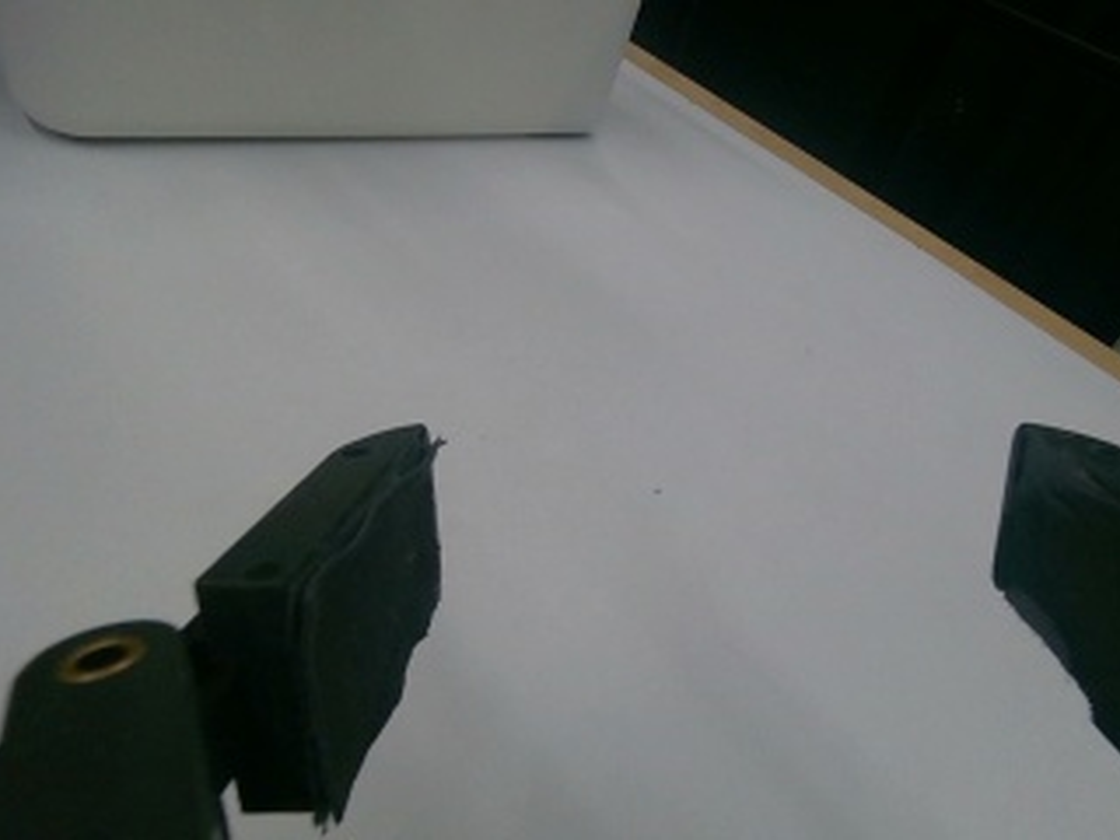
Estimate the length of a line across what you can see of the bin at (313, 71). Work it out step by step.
Physical span ≈ 25.9 cm
Edge pixels: (1, 70), (617, 70)
Span in pixels = 617 - 1 = 616 px
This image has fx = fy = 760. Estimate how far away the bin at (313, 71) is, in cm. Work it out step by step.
Distance = focal length · physical span / span in pixels = 760 · 25.9 / 616 = 32.0 cm
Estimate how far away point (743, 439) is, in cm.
26.5
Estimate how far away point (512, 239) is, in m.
0.321
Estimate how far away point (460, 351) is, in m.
0.255
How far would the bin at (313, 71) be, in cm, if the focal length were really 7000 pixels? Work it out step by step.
Distance = focal length · physical span / span in pixels = 7000 · 25.9 / 616 = 294.3 cm
